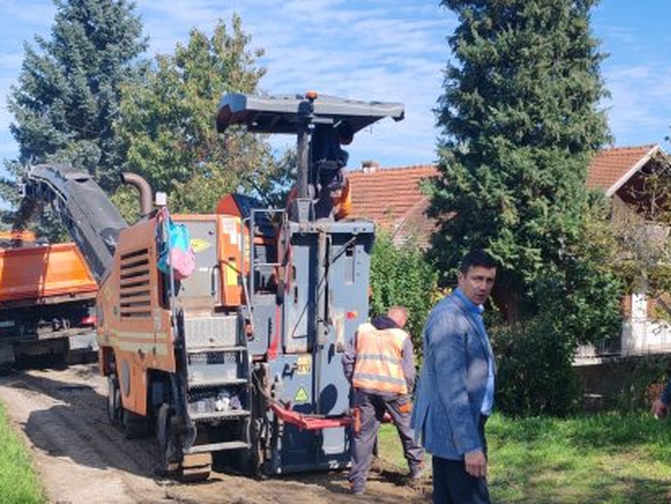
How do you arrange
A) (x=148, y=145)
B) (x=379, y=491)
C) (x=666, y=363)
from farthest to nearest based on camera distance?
(x=148, y=145) → (x=666, y=363) → (x=379, y=491)

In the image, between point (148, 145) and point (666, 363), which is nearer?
point (666, 363)

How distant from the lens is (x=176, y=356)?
8.05 metres

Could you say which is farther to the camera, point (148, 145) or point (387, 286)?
point (148, 145)

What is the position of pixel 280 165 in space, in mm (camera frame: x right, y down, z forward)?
(-1520, -2380, 25215)

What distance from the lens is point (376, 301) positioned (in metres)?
17.1

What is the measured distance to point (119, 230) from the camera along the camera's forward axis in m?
12.5

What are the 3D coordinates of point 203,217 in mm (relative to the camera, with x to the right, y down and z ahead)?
(-1232, -314, 8482)

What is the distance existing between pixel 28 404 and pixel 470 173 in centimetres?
969

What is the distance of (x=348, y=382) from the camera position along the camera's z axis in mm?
8377

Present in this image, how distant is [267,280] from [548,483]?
320 centimetres

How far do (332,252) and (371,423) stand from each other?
1.67 m

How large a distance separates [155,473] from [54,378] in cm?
869

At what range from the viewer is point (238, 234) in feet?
27.0

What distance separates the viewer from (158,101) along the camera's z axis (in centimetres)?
2544

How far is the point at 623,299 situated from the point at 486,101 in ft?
17.0

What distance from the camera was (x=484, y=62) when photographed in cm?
1878

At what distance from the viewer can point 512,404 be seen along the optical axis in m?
12.7

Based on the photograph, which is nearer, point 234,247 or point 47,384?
point 234,247

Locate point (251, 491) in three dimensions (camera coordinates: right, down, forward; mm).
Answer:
(-774, 2196, 7969)

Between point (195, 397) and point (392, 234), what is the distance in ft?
45.7

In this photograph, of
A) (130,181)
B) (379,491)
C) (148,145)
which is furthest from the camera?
(148,145)

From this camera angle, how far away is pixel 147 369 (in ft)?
30.1
